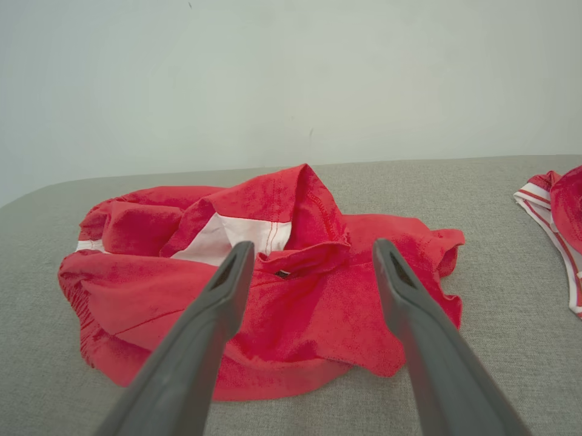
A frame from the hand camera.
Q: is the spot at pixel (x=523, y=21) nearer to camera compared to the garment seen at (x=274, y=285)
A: No
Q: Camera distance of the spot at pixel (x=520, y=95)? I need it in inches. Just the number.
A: 19.6
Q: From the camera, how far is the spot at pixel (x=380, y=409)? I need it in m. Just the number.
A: 0.160
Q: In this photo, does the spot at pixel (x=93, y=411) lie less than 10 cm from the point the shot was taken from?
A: No
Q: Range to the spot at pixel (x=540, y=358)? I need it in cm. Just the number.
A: 16.0
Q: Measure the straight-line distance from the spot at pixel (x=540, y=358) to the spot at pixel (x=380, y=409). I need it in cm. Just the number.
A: 10.7
